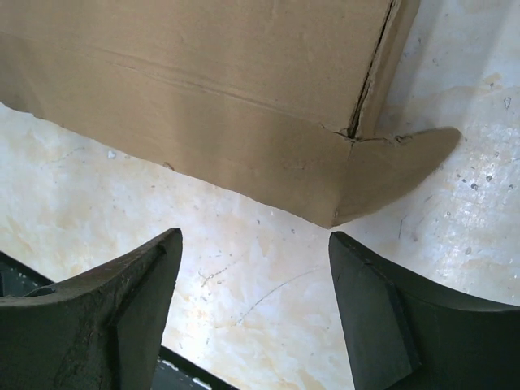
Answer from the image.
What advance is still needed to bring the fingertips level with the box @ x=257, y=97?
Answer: 0.030 meters
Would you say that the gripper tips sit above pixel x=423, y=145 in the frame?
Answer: no
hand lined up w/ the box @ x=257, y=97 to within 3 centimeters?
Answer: no
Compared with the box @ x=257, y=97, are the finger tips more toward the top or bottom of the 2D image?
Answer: bottom
